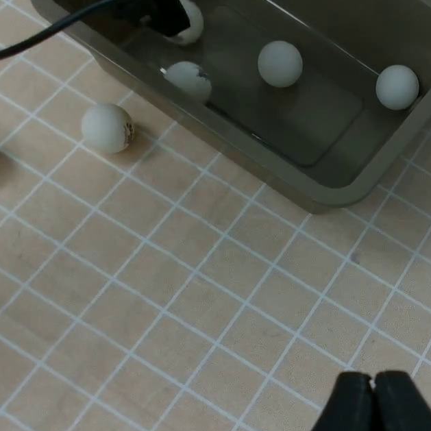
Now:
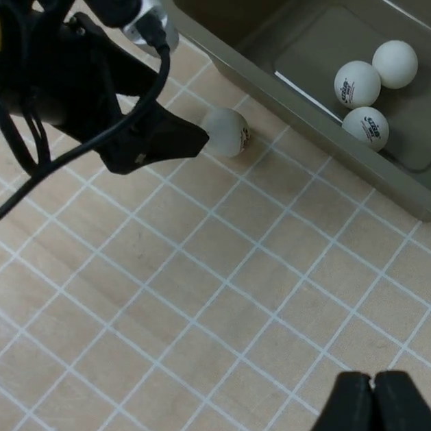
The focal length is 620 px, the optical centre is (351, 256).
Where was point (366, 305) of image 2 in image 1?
[258, 296]
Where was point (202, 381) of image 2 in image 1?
[89, 379]
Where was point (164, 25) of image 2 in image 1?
moved
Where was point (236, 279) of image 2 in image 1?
[122, 275]
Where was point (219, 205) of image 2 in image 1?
[103, 202]
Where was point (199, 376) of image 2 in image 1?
[86, 374]
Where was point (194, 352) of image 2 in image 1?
[80, 350]
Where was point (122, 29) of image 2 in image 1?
moved
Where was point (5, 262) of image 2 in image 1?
out of view
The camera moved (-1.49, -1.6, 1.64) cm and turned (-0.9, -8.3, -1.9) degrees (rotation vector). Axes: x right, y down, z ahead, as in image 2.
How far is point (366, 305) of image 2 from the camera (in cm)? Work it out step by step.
In image 1: (258, 296)
Lens distortion: small
With the camera's turn undone = (258, 296) rotated by (0.9, 8.3, 1.9) degrees = (347, 284)
Disparity in y = 284 - 305 = -21 px
Pixels from centre = 284 - 256 = 28 px
Depth = (focal length * move down - pixels from centre * move ahead) / disparity = (620 * (-1.6) - 28 * 1.64) / (-21) = (-992 - 45.92) / (-21) = -1037.92 / (-21) = 49.4 cm
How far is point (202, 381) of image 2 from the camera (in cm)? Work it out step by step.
In image 1: (89, 379)
Lens distortion: small
With the camera's turn undone = (89, 379) rotated by (0.9, 8.3, 1.9) degrees = (186, 356)
Disparity in y = 356 - 381 = -25 px
Pixels from centre = 356 - 256 = 100 px
Depth = (focal length * move down - pixels from centre * move ahead) / disparity = (620 * (-1.6) - 100 * 1.64) / (-25) = (-992 - 164) / (-25) = -1156 / (-25) = 46.2 cm
